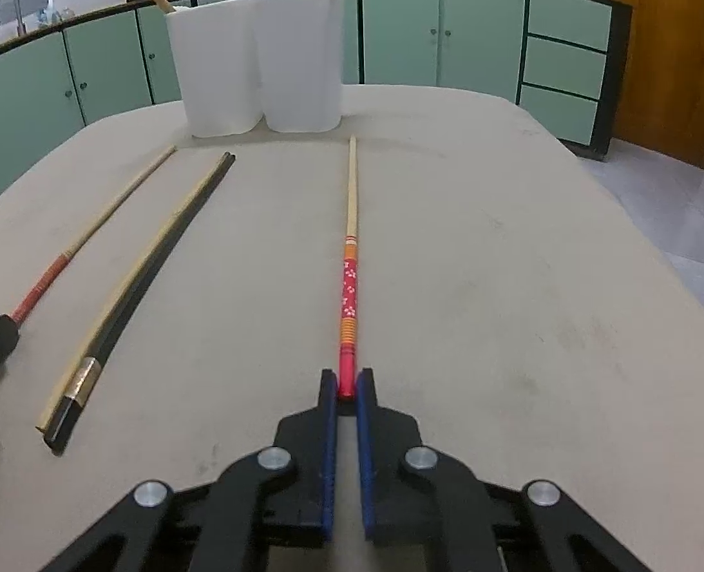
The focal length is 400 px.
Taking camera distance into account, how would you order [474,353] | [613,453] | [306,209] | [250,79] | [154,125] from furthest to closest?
[154,125] → [250,79] → [306,209] → [474,353] → [613,453]

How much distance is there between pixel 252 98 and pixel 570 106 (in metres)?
1.67

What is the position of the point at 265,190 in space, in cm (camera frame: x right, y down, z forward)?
(-5.4, -6.0, 24.0)

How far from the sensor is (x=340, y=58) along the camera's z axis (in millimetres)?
291

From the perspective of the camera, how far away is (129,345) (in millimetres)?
147

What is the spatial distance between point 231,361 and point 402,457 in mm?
84

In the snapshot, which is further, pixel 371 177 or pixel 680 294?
pixel 371 177

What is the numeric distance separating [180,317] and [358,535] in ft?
0.38

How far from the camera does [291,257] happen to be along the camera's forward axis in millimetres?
188

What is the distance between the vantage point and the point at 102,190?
0.26 m

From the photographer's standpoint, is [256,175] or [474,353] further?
[256,175]

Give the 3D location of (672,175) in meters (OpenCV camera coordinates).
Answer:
(1.717, -0.590, 1.539)

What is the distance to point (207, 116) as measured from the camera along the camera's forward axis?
31.2 cm

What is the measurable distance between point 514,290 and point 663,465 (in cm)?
10.1

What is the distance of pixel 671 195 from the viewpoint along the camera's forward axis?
53.38 inches

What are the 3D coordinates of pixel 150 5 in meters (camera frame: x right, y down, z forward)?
(-0.973, -1.367, 1.375)

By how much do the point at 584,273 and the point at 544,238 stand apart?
0.105 ft

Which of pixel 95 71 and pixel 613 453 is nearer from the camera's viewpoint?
pixel 613 453

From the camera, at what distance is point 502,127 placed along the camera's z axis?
12.90 inches

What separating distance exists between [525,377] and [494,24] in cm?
174.2

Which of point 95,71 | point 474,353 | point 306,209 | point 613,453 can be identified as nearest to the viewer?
point 613,453

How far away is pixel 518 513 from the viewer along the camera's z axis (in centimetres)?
6.4

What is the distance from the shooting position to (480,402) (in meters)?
0.12
